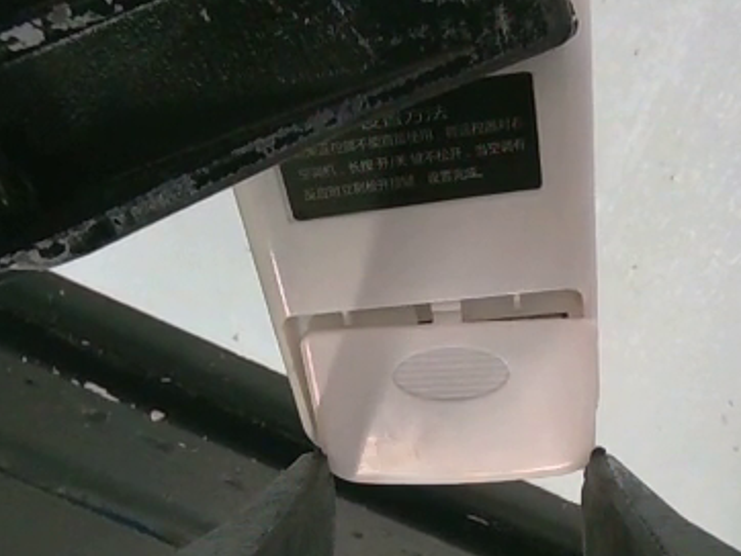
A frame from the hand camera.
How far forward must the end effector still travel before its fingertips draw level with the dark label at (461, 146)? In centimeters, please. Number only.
1.2
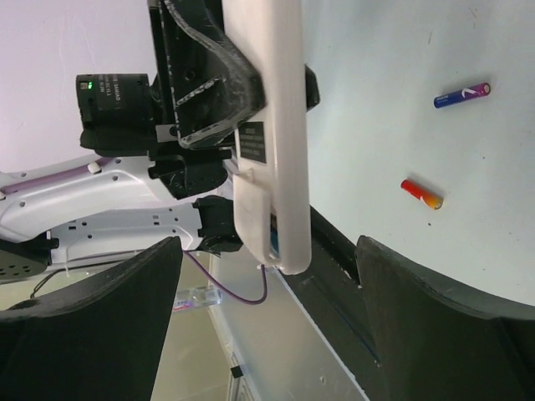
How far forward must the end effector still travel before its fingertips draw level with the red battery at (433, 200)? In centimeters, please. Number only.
10.7
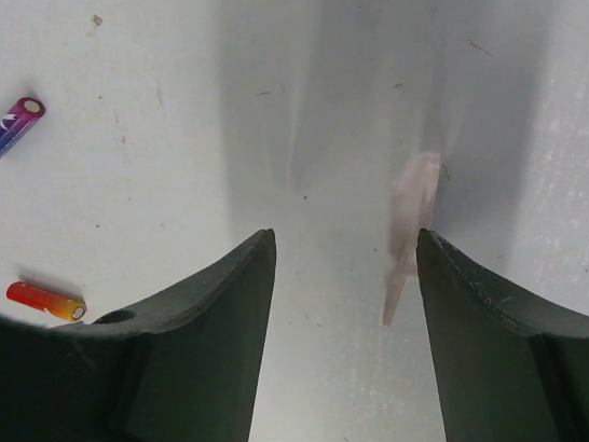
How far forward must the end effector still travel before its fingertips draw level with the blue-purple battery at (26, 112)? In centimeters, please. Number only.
5.9
